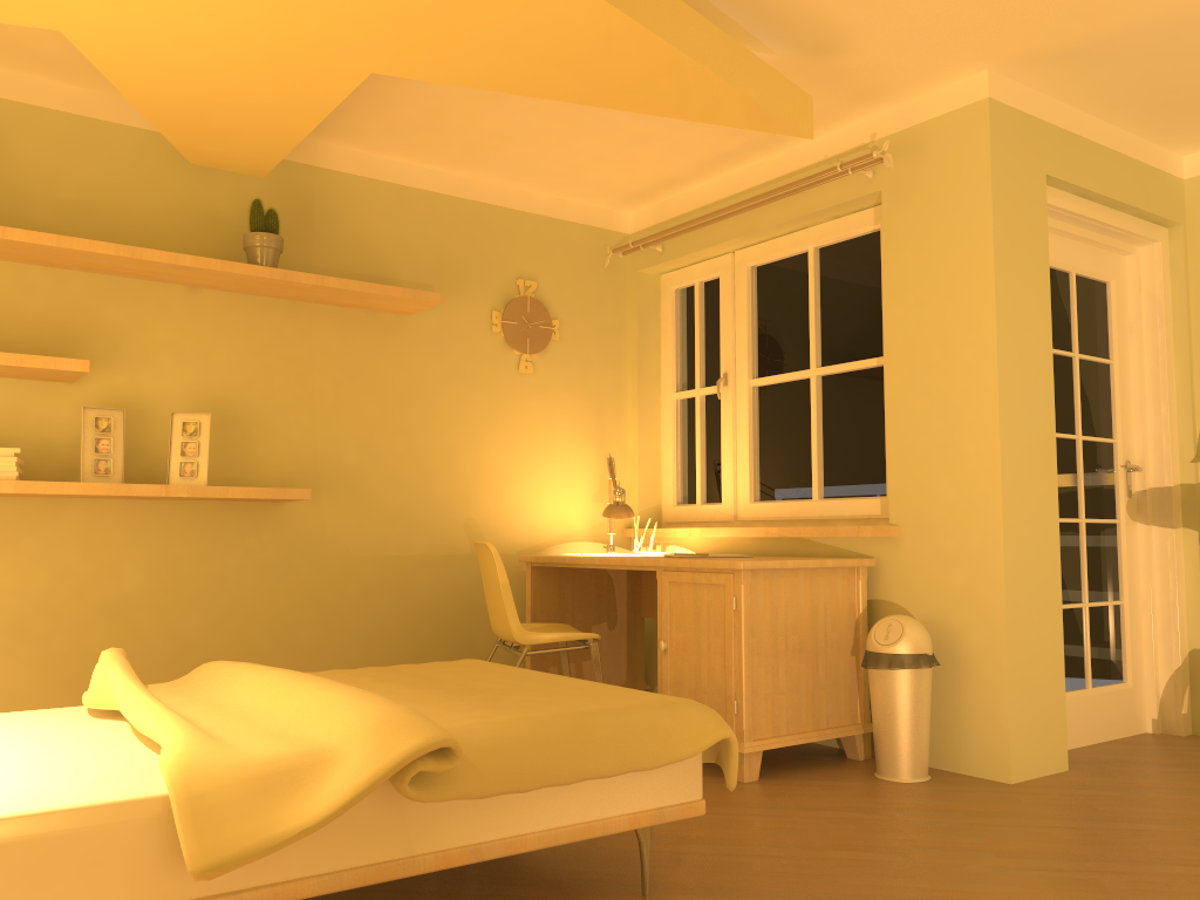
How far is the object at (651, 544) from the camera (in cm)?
468.3
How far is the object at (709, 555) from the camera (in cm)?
399.7
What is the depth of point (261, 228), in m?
3.817
